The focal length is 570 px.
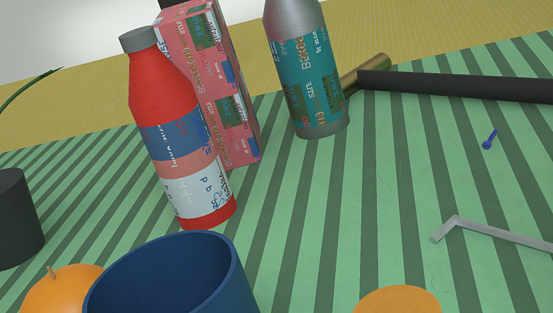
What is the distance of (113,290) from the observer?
0.350 metres

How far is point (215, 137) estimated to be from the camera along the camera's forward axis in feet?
1.998

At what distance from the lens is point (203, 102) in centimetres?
59.1

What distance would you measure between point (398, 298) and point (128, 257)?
0.209 m

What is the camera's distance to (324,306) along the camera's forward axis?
0.390 m

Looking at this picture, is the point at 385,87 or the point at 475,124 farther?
the point at 385,87

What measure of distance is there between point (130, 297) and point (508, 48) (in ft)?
1.829

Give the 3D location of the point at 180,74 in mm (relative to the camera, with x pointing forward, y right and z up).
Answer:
(490, -82, 71)

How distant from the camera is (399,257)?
0.414 meters

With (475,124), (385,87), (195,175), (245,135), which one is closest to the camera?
(195,175)

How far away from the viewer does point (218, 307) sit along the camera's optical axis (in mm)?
296

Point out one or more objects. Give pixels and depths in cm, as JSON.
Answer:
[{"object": "hammer", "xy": [445, 83], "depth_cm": 61.6}, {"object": "box", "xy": [212, 76], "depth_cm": 58.0}, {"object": "bolt", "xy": [488, 143], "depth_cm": 50.6}, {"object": "bottle", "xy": [176, 134], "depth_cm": 48.6}]

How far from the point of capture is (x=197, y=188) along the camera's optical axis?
1.669 ft

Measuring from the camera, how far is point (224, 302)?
0.984 feet

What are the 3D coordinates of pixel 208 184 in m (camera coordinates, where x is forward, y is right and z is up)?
(0.512, -0.061, -0.025)

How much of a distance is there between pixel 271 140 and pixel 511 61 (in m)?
0.294

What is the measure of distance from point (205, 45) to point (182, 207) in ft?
0.537

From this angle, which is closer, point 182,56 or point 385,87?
point 182,56
